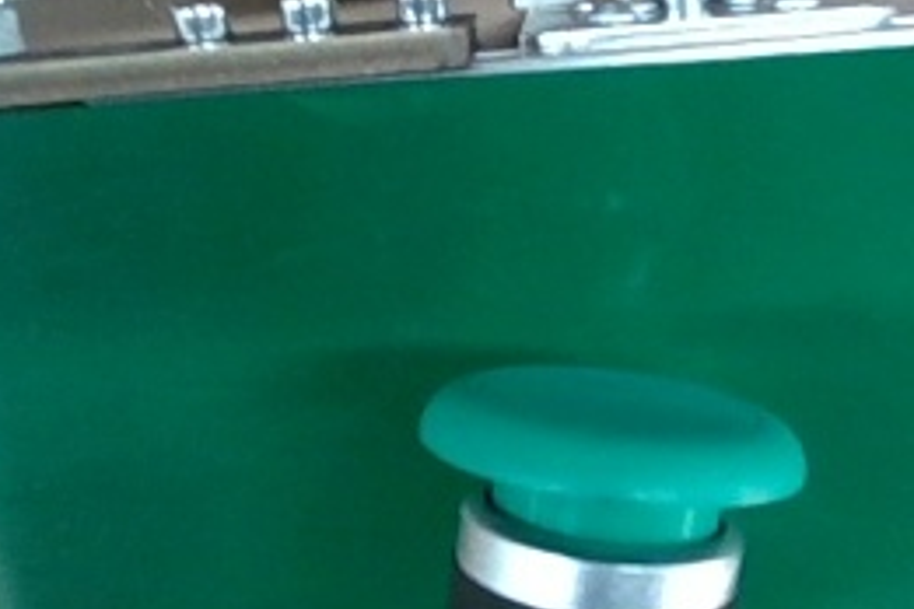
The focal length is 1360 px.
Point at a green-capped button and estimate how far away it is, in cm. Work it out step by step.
Location: (600, 456)
Edge pixels: (430, 451), (805, 471)
Span in the image = sqrt((805 - 430)**2 + (471 - 451)**2) = 376 px
Real span ~ 4.1 cm
Depth = focal length * real span / span in the image = 1360 * 4.1 / 376 = 14.8 cm
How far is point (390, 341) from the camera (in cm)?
18.3
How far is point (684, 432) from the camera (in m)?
0.14
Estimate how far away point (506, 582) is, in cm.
13.5
